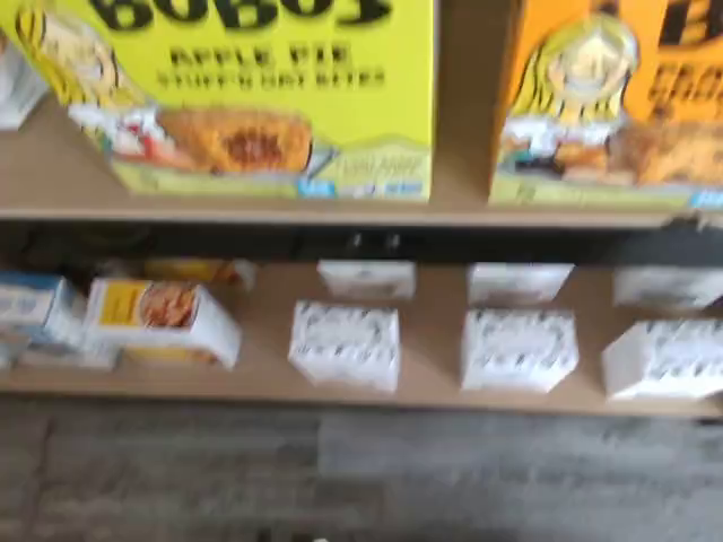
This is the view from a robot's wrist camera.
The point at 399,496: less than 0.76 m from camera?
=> No.
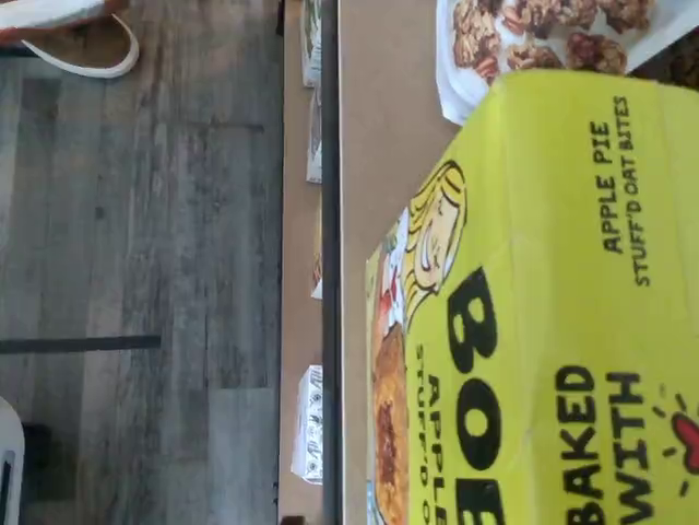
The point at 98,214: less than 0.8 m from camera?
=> No.
